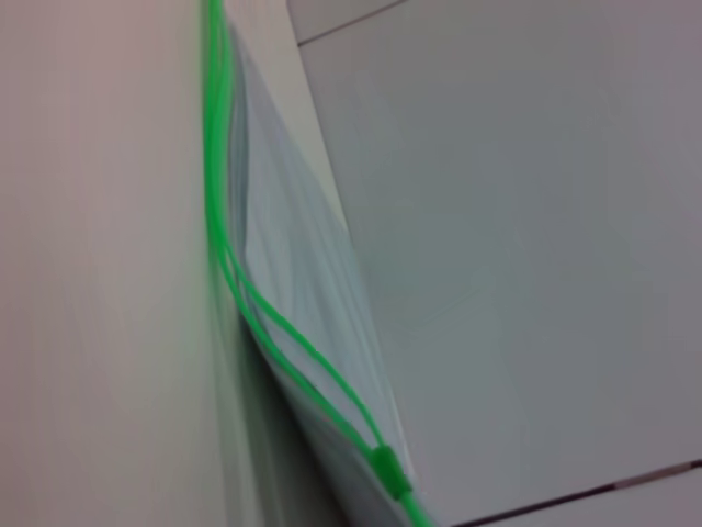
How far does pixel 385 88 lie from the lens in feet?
1.606

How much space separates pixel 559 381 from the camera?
1.386 ft

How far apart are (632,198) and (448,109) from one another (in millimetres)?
139

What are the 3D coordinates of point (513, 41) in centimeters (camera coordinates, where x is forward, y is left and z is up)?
(47.7, -11.1, 15.9)

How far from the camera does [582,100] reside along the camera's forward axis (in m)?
0.458

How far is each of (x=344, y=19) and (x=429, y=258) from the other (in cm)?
19.8

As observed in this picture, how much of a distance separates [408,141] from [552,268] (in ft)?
0.444

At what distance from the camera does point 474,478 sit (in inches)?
16.64

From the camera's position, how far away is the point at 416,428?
43.6cm

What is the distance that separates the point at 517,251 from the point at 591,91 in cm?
12.3

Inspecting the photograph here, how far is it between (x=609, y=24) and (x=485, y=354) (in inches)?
9.69

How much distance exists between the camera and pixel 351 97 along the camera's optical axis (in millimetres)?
494

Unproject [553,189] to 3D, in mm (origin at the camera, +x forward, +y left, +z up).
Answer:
(448, -131, 51)

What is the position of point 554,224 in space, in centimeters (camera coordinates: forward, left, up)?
(44.3, -13.0, 2.7)

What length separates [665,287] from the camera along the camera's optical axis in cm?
42.0

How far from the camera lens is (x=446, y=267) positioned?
45.3cm

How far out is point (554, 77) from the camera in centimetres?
46.5

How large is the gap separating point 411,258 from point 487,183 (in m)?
0.073
